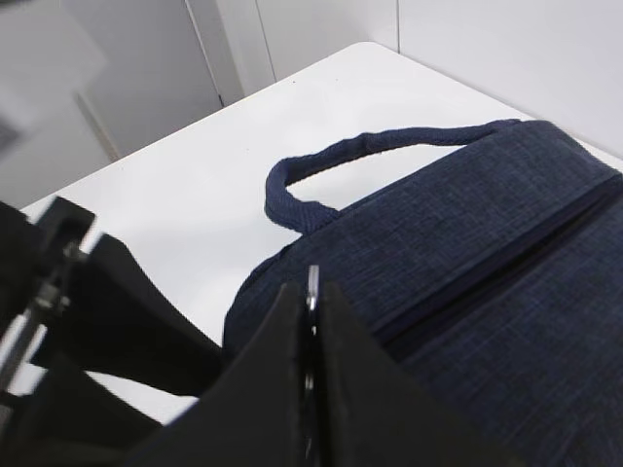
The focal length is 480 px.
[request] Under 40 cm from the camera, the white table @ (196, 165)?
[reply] no
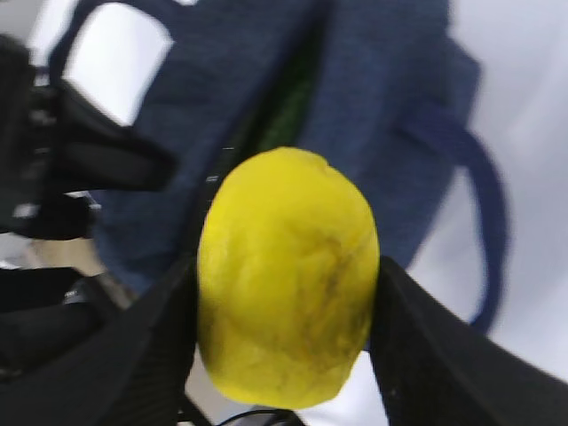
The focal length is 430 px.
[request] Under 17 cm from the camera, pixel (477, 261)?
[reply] no
